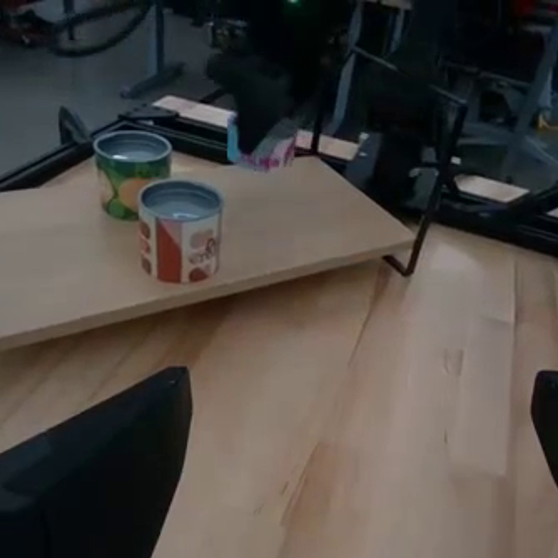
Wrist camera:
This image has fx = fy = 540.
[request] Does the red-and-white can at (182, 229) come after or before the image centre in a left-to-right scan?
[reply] before
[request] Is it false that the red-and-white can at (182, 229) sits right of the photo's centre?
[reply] yes
